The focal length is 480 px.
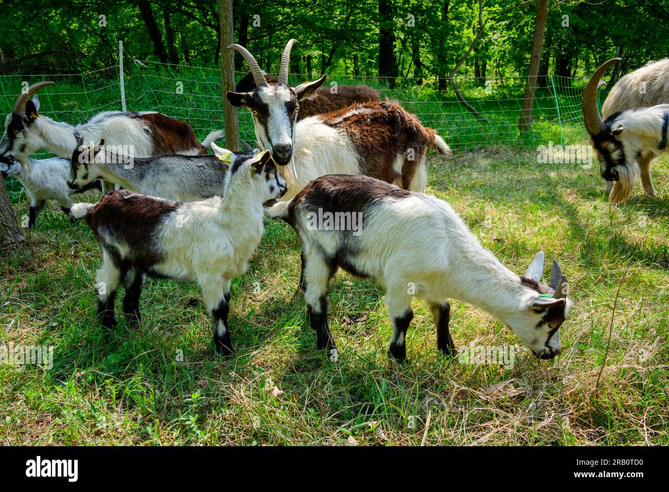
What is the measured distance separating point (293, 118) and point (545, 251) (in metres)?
2.71

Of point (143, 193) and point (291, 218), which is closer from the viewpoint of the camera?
point (291, 218)

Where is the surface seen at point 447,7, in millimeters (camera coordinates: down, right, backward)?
(-8470, 4011, -16906)

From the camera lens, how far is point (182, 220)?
332 cm

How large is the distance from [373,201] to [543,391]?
1.56 meters

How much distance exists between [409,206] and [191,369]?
5.85ft

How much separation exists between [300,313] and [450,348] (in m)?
1.17

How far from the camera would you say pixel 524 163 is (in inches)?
319

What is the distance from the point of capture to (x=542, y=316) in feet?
9.12

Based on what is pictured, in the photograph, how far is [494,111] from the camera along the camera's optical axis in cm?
1114

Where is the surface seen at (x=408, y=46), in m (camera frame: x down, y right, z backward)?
(-6.27, 2.33, -14.92)

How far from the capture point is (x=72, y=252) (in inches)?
178

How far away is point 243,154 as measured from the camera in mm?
3564

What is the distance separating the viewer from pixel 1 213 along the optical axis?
173 inches

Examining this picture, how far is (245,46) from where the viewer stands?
1240cm

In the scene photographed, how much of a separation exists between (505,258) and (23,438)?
3.77m

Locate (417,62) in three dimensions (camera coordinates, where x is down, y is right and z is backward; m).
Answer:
(-6.71, 3.04, -17.41)

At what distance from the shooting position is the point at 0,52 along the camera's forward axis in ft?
26.8

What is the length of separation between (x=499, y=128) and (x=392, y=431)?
28.6ft
